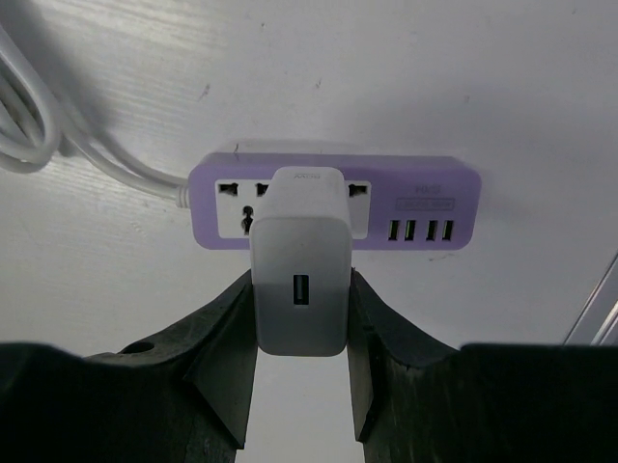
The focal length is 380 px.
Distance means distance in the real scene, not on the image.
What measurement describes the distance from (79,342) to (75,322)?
18 millimetres

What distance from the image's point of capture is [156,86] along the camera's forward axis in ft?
0.680

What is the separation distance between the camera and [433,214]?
21.1cm

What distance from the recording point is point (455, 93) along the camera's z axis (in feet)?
0.709

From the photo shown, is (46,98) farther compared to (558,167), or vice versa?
(558,167)

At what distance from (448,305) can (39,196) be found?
27.8 centimetres

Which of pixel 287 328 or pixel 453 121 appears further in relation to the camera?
pixel 453 121

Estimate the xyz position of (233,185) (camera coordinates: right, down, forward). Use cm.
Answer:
(-4.4, -2.3, 20.1)

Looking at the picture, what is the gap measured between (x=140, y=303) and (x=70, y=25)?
0.557ft

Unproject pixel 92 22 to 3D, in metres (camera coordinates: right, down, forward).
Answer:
(-0.116, -0.107, 0.194)

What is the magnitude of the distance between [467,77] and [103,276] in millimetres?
258

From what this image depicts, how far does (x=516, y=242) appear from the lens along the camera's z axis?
10.06 inches

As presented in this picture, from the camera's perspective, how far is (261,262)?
0.117 metres

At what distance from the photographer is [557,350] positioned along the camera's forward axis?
34 mm

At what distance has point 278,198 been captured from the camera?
0.126m

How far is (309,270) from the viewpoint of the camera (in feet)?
0.386

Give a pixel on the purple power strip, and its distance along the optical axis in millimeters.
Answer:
(425, 207), 209 millimeters

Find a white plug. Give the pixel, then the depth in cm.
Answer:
[298,281], 11.9 cm

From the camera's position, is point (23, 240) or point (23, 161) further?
point (23, 240)
